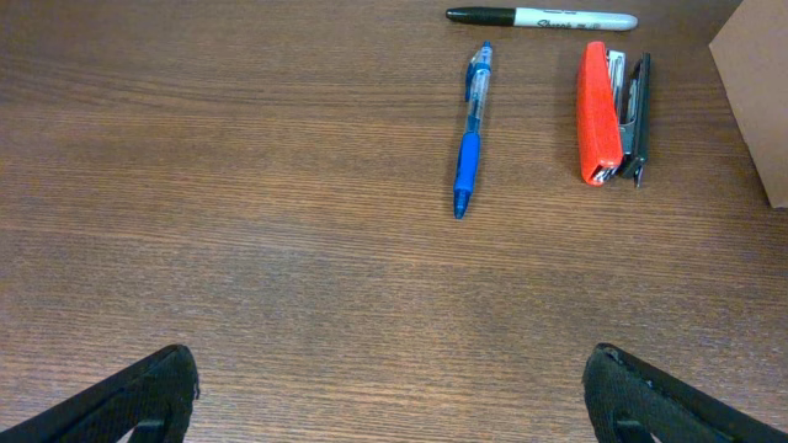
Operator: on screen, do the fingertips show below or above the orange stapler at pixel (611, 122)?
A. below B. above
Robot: A. below
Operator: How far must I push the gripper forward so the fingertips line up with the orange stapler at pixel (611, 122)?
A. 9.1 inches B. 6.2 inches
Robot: B. 6.2 inches
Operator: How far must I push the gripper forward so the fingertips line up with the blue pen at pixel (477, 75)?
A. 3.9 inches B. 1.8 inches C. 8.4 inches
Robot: C. 8.4 inches
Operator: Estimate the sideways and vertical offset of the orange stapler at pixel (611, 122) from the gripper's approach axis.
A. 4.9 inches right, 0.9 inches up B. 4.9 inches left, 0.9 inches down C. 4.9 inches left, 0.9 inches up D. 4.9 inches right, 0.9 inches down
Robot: A. 4.9 inches right, 0.9 inches up
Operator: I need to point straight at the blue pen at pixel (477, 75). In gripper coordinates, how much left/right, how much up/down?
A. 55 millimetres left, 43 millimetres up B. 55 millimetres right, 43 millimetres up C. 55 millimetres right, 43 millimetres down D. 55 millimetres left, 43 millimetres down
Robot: B. 55 millimetres right, 43 millimetres up
